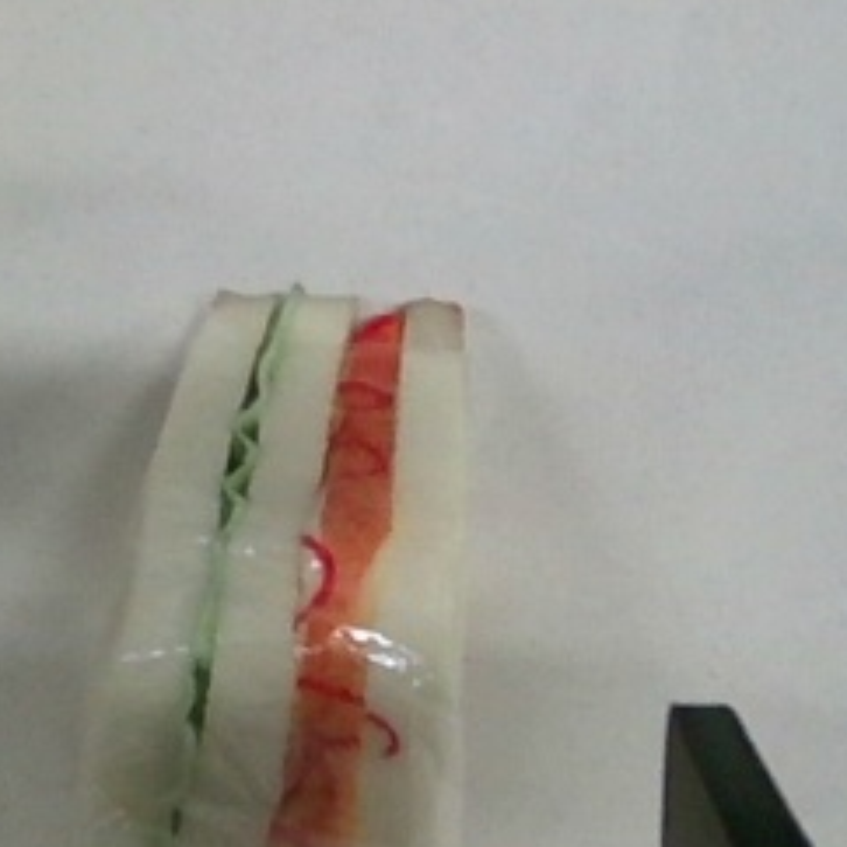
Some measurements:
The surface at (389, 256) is 0.00 m above the table.
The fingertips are 0.10 m off the table.
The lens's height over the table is 0.26 m.
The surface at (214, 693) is 0.06 m above the table.
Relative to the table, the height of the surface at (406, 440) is 0.02 m.
